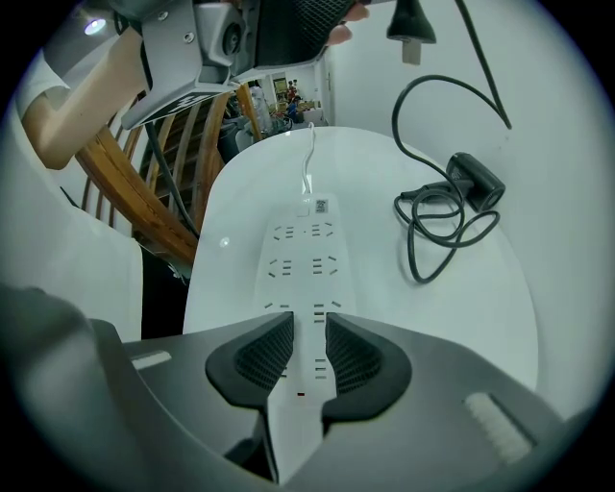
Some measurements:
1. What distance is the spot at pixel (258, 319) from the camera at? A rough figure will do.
93 millimeters.
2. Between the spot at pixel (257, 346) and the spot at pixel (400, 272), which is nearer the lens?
The spot at pixel (257, 346).
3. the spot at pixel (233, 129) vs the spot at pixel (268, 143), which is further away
The spot at pixel (233, 129).
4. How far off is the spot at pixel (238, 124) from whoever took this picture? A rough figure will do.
1277 millimeters.
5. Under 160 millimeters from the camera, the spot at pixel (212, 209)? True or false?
False.
